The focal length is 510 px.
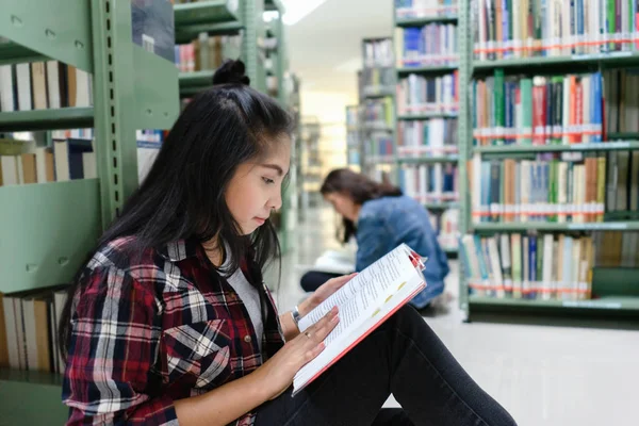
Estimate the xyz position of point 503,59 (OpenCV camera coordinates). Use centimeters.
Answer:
(87, -73, 243)

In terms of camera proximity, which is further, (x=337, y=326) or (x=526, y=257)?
(x=526, y=257)

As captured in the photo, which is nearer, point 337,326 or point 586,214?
point 337,326

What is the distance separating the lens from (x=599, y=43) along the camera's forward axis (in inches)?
91.3

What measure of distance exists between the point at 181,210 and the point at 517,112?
2.00m

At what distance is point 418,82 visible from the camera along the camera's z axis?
4.14 meters

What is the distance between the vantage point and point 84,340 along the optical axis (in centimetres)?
71

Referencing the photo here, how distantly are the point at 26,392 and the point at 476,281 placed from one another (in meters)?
1.98

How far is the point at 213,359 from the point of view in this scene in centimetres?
82

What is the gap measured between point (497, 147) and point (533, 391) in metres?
1.15

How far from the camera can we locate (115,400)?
71cm

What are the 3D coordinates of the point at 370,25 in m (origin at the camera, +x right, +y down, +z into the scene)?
(0.64, -2.36, 6.45)

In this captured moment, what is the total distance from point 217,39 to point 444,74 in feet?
6.27

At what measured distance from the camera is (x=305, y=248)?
5082 mm

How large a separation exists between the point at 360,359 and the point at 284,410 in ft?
0.51

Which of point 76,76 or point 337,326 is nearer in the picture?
point 337,326

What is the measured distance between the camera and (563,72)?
8.58 ft

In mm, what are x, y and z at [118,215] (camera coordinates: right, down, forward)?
(-377, 5, 965)

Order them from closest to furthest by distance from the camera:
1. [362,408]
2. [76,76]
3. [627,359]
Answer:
1. [362,408]
2. [76,76]
3. [627,359]

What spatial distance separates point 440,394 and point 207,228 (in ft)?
1.62

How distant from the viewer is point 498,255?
248 centimetres

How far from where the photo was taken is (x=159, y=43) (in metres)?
1.28

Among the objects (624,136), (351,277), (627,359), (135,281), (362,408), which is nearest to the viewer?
(135,281)
